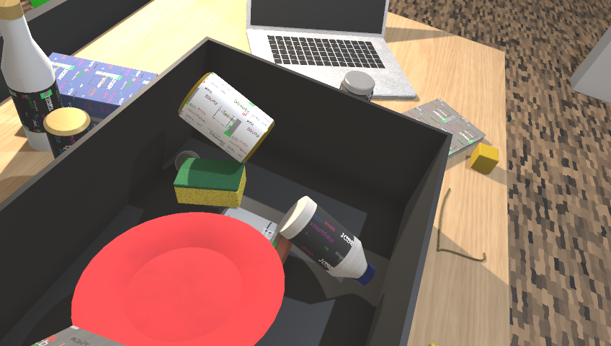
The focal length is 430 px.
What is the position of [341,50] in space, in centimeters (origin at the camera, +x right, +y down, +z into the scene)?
(8.5, -29.0, 102.0)

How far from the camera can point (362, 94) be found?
31.09 inches

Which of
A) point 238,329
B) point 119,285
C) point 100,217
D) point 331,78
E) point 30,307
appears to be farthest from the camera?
point 331,78

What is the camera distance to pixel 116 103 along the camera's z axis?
0.684 m

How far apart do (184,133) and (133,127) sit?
0.156 m

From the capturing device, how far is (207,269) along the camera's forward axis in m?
0.463

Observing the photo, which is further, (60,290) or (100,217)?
(100,217)

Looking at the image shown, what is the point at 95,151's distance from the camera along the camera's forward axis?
50.4 cm

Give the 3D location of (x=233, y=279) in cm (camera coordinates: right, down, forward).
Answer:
(-7.7, 11.2, 45.5)

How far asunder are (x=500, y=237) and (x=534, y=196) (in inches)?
50.11

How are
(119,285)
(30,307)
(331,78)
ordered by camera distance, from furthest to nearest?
(331,78) > (30,307) > (119,285)

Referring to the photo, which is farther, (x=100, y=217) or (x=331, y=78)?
(x=331, y=78)

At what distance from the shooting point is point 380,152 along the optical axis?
0.679 meters

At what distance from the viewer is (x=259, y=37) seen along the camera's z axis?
0.991 m

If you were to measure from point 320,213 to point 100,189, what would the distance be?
0.282 metres

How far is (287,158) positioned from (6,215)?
0.434m

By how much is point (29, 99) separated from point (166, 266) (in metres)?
0.335

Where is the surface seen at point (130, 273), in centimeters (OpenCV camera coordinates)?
(-18.3, 10.5, 45.0)

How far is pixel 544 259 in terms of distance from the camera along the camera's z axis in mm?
1603

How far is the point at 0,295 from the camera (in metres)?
0.449

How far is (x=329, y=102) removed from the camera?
2.143 ft

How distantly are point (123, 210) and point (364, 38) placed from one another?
733 mm

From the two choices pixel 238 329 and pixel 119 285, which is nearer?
pixel 238 329
